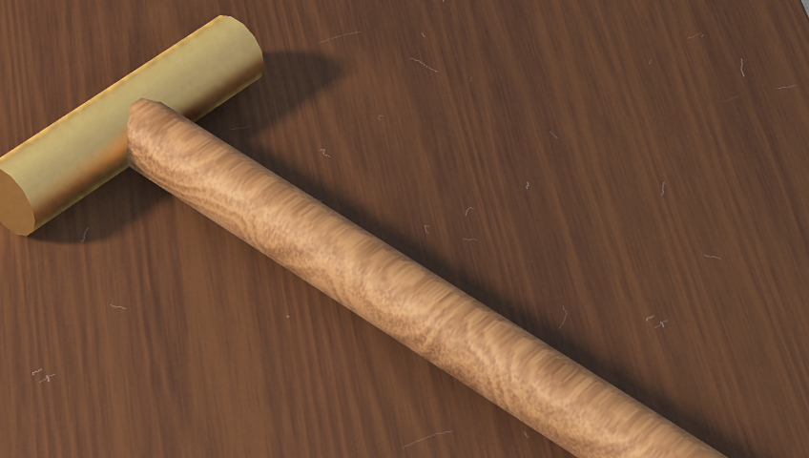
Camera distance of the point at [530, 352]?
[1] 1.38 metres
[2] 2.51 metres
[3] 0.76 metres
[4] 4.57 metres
[3]

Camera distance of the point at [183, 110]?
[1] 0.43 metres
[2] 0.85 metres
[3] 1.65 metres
[2]

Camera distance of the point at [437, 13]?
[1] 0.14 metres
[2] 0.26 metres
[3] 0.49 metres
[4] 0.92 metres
[4]

